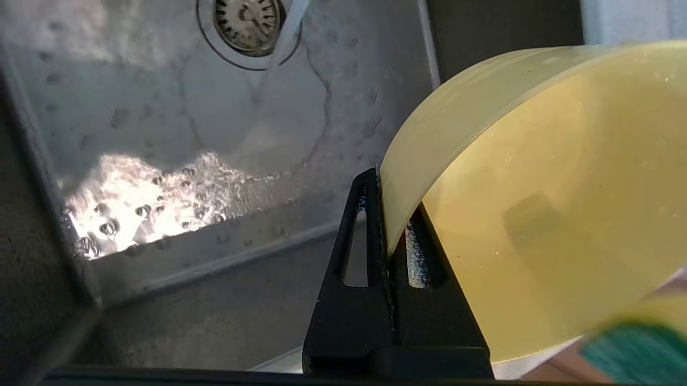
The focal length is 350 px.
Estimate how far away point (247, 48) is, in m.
0.41
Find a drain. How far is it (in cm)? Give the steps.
Location: (249, 19)
Opposite edges: (216, 28), (280, 28)
Apparent span = 280 - 216 = 64 px
Actual span ≈ 7.3 cm
Distance = focal length × actual span / apparent span = 350 × 7.3 / 64 = 39.9 cm
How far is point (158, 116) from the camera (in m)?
0.37
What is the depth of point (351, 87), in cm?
44.8
